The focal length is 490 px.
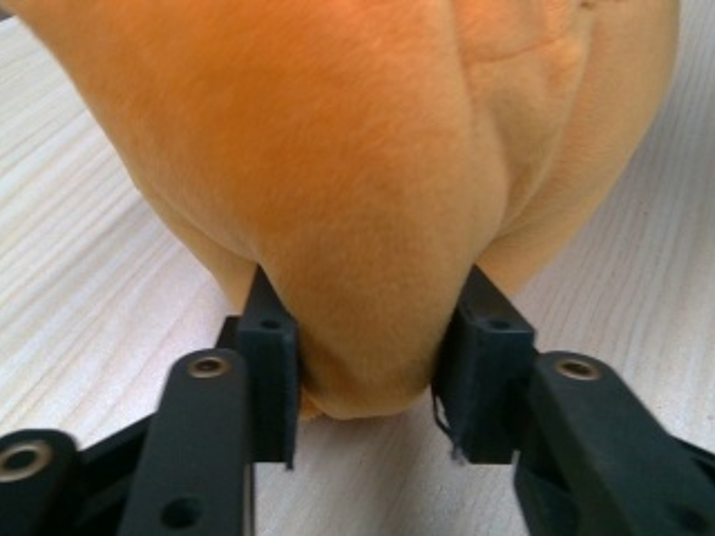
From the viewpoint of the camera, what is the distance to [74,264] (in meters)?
0.15

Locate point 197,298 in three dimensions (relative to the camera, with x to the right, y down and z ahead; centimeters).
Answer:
(-4.9, 0.9, 14.5)

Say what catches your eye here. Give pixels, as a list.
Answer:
- orange fabric (351, 144)

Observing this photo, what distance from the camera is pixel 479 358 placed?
0.07 meters

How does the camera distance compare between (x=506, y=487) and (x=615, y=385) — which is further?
(x=506, y=487)

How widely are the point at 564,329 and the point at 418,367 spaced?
0.217 ft

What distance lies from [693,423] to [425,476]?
6.5 centimetres

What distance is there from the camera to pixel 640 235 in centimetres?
15.5

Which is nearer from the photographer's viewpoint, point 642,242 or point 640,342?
point 640,342

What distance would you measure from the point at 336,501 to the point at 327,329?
5.2 cm

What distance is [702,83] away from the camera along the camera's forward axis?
20.0cm

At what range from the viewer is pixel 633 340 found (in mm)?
133

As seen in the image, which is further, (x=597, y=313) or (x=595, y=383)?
(x=597, y=313)

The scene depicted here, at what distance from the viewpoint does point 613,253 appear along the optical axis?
151 millimetres

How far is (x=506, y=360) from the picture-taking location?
74 mm

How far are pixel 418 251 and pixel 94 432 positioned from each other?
0.326 feet

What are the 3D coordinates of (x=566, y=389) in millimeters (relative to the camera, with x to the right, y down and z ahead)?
(27, 16, 66)

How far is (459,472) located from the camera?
0.373 ft
